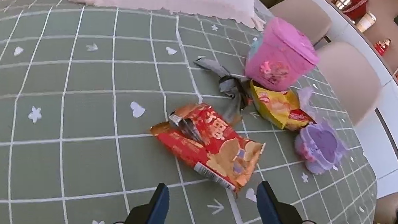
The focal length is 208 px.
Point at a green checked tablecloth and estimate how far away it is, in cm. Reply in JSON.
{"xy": [45, 132], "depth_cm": 14.3}
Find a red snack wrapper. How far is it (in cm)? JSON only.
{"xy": [210, 145], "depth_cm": 19.0}
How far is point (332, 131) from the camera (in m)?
0.281
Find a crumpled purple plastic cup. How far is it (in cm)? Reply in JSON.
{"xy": [319, 147], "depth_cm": 27.2}
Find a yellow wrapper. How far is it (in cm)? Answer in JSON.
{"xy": [277, 108], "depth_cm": 28.2}
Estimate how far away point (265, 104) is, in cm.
27.5
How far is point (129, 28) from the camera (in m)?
0.254
